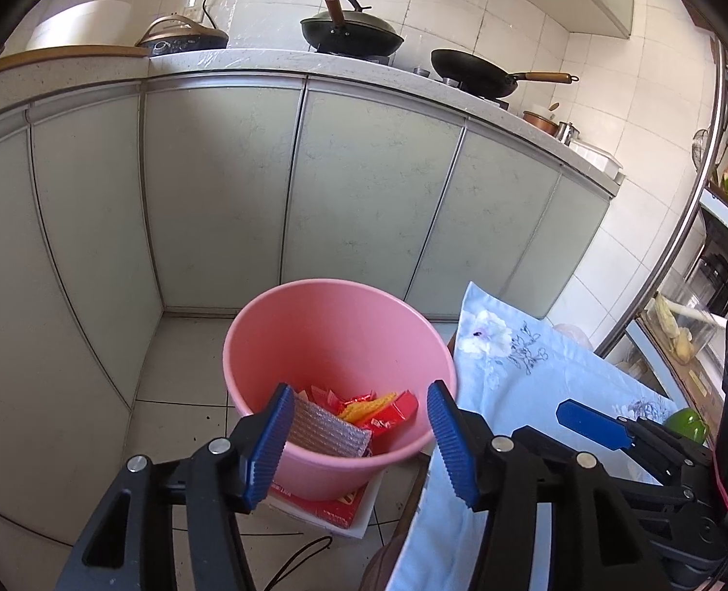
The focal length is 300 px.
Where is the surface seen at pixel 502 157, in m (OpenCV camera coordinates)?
(0.384, -0.390, 0.705)

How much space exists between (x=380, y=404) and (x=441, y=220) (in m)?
0.62

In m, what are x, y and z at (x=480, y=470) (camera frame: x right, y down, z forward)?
(0.032, 0.047, 0.067)

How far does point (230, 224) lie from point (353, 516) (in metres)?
0.68

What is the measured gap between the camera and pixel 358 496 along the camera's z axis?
362mm

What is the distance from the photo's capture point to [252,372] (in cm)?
28.0

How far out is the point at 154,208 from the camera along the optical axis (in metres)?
0.59

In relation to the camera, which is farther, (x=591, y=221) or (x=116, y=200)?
(x=591, y=221)

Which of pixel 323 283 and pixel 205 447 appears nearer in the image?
pixel 205 447

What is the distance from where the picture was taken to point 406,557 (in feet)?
0.46

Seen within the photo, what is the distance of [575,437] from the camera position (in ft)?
0.82

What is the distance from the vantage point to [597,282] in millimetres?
956

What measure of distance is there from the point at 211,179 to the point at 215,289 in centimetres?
33.2

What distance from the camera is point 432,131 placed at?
636mm

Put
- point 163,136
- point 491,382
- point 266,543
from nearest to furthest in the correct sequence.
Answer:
point 491,382, point 266,543, point 163,136

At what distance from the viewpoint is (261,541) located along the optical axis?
1.413 ft

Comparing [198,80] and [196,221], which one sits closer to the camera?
[198,80]

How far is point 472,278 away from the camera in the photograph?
98.1cm

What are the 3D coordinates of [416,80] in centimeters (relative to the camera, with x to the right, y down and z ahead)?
(11.8, -48.6, 53.5)

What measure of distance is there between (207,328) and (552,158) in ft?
3.94

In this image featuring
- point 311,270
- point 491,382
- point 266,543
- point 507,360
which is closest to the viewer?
point 491,382

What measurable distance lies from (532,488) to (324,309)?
0.33 meters

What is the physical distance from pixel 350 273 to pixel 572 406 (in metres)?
0.75
